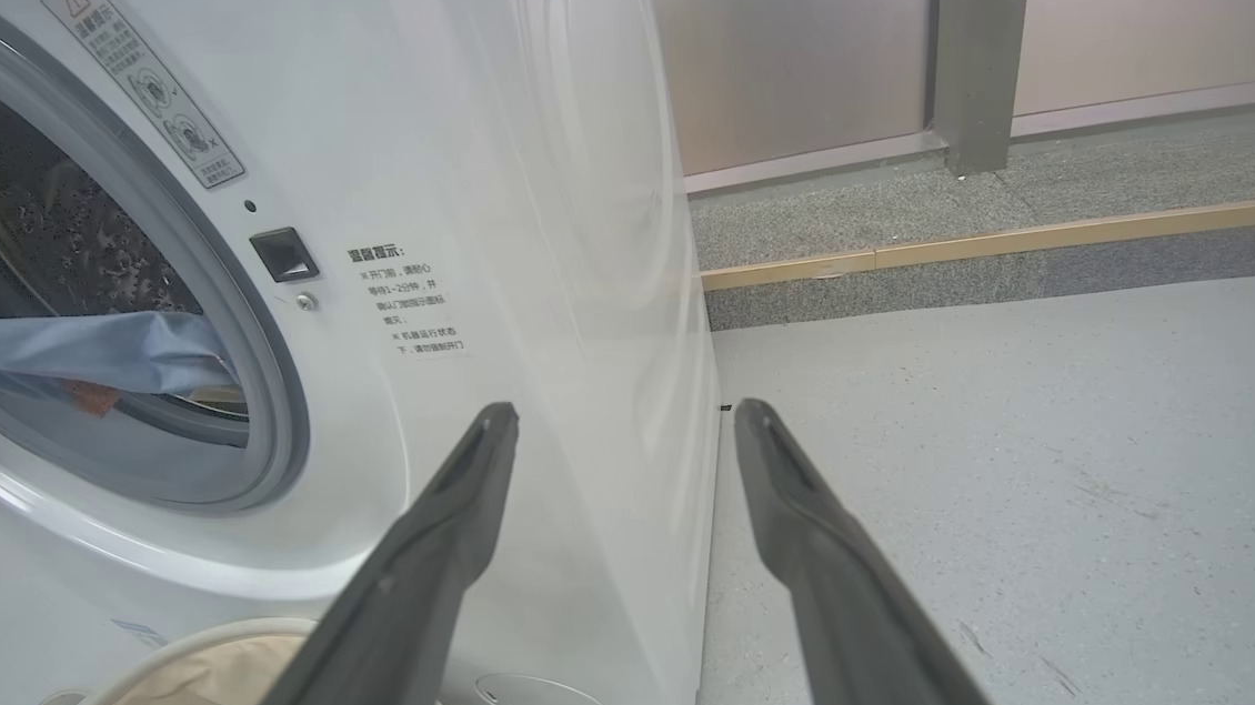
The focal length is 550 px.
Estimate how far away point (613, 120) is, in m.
0.360
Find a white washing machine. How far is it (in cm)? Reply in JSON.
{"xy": [563, 218], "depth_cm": 26.2}
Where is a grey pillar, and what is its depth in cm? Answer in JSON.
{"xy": [980, 40], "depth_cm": 87.3}
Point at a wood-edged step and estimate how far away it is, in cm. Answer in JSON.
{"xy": [1030, 234], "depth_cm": 79.4}
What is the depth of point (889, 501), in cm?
61.5
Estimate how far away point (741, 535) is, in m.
0.621
